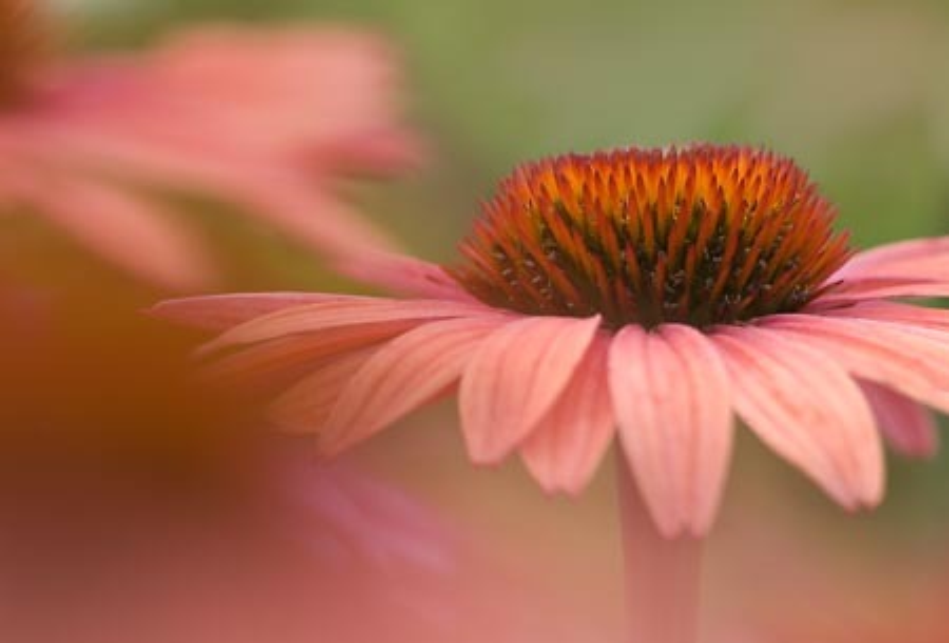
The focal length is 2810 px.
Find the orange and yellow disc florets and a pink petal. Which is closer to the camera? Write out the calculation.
Orange and yellow disc florets: pixel (652, 239), depth ≈ 27.3 cm
Pink petal: pixel (340, 317), depth ≈ 22.8 cm
Comparison: 22.8 < 27.3
Closer: pink petal
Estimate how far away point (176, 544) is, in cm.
14.3
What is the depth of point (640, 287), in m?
0.269
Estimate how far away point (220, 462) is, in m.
0.144
